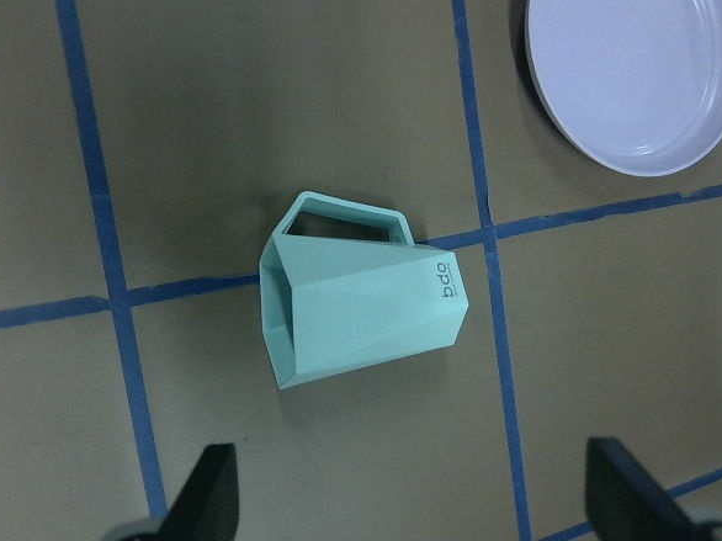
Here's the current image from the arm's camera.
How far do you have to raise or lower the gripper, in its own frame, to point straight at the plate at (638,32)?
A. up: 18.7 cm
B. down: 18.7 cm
A

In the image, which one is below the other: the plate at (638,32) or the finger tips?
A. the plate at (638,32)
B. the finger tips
B

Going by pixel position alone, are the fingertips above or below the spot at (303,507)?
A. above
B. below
A

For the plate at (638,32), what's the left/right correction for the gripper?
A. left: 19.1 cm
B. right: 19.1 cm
B

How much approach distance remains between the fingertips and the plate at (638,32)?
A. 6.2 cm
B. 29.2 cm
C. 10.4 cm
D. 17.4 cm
B

